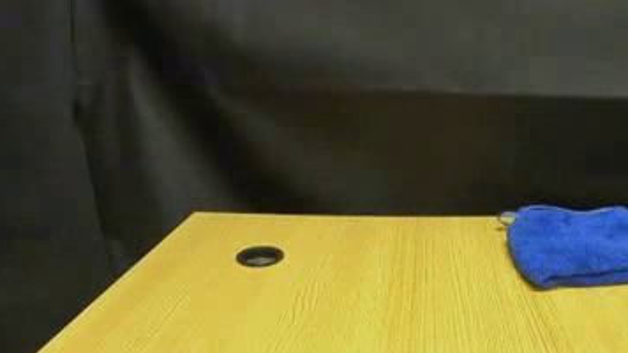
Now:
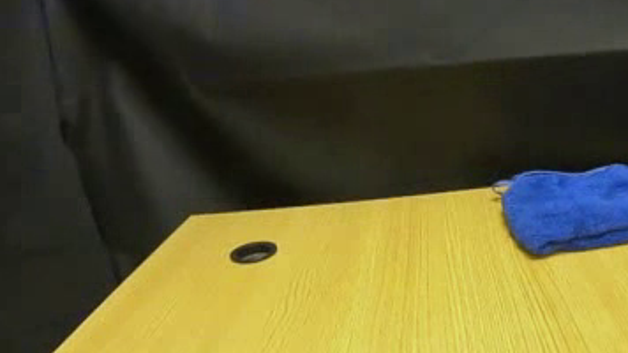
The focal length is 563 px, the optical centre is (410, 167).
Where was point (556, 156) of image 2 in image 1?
[561, 193]
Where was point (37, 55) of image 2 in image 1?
[59, 35]
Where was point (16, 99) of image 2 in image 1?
[33, 77]
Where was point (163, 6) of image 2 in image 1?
[194, 1]
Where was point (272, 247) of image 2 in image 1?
[279, 253]
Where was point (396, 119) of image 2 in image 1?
[410, 139]
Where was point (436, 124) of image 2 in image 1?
[449, 149]
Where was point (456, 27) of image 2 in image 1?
[481, 56]
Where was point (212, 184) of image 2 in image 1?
[219, 184]
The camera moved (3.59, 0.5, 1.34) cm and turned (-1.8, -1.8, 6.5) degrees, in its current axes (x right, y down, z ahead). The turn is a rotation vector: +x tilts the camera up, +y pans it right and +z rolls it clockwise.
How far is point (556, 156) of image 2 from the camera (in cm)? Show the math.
Same point in image 1: (561, 193)
Lens distortion: small
Corrected for the turn = (561, 193) rotated by (1.8, 1.8, -6.5) degrees = (581, 157)
Disparity in x = 581 - 556 = 25 px
Pixels from centre = 581 - 410 = 171 px
Depth = (focal length * move right - pixels from centre * move ahead) / disparity = (563 * 3.59 - 171 * 1.34) / 25 = (2021.17 - 229.14) / 25 = 1792.03 / 25 = 71.7 cm
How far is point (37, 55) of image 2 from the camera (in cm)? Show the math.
Same point in image 1: (59, 35)
Lens distortion: too large to triangulate
Depth ≈ 67.9 cm
